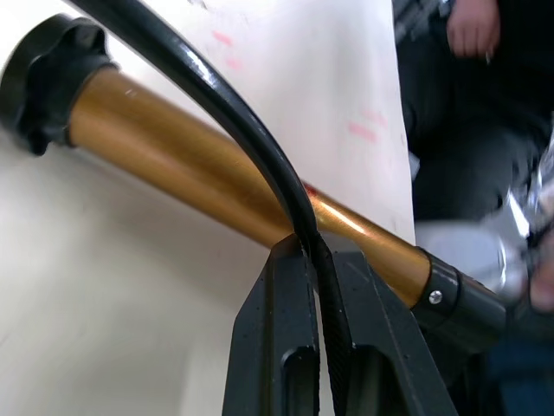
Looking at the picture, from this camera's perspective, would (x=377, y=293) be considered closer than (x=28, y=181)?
Yes

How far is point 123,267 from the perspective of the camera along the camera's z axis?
0.107 m

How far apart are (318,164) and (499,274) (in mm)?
198

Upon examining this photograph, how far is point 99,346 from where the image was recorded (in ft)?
0.310

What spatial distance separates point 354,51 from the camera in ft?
0.829

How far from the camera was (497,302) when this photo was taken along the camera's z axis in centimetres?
13.3

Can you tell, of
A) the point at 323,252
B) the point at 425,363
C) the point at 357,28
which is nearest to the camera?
the point at 425,363

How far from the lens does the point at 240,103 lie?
7.1cm

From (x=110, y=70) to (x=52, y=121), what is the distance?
24 mm

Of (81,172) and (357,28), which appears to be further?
(357,28)

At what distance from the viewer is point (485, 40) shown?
2.303ft

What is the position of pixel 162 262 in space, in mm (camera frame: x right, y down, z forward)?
(-37, 18, 113)

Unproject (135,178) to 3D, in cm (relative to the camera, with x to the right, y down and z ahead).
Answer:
(-4.6, -1.0, 11.4)

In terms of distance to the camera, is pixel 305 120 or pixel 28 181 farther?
pixel 305 120

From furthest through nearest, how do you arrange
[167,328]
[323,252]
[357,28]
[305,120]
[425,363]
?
[357,28] → [305,120] → [167,328] → [323,252] → [425,363]

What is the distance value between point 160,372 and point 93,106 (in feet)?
0.265

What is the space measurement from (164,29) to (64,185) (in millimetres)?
73

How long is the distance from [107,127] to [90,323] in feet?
0.189

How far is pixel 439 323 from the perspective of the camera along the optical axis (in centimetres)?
13.0

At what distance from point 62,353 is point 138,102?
74 millimetres

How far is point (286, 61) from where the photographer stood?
0.669 feet

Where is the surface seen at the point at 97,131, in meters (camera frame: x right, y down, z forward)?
(-0.054, -0.024, 0.104)

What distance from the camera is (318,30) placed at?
0.241 m
